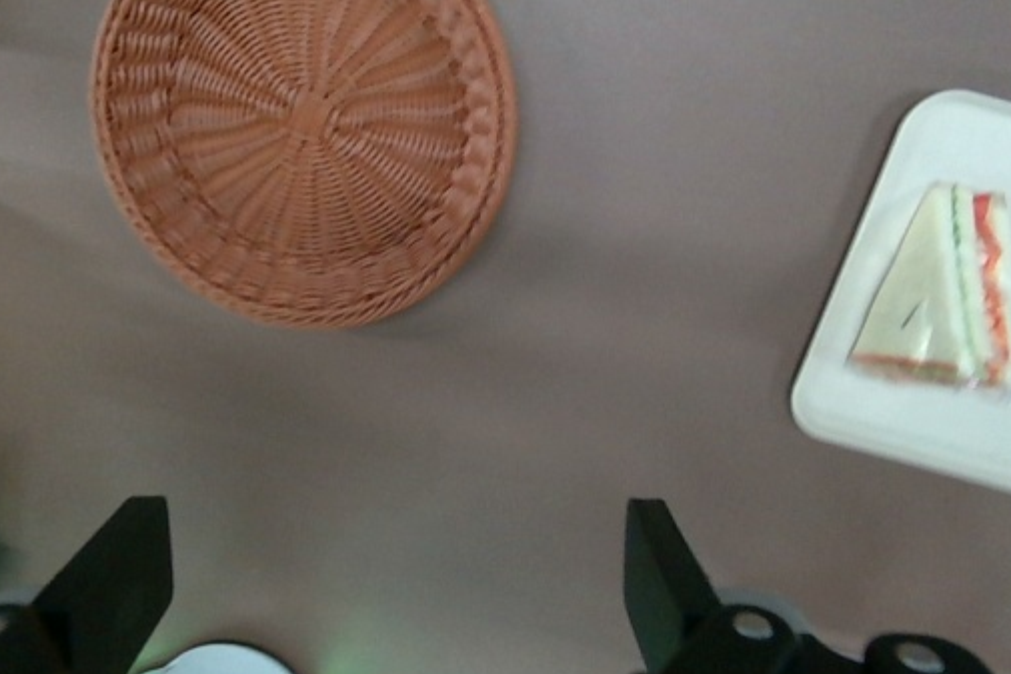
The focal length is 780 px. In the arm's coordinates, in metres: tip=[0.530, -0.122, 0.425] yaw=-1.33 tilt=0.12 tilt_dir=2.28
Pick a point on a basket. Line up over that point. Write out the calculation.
Basket: pixel (301, 103)
Spot straight below the gripper: (505, 207)
Gap right in the picture ≈ -0.145 m
Gap up in the picture ≈ 0.078 m
Picture right, in the arm's axes = (cos(yaw), sin(yaw)) = (cos(-1.33), sin(-1.33)) = (0.238, -0.971)
Picture up, in the arm's axes = (-sin(yaw), cos(yaw)) = (0.971, 0.238)
Move = gap right × picture right + gap up × picture up = -0.145 × (0.238, -0.971) + 0.078 × (0.971, 0.238) = (0.041, 0.159) m
Goal = tip + move = (0.530, -0.122) + (0.041, 0.159) = (0.571, 0.037) m
Length of the move = √(0.041² + 0.159²) = 0.164 m
Lined up to begin with (within 0.02 m)? 0.164 ≥ 0.02, so no
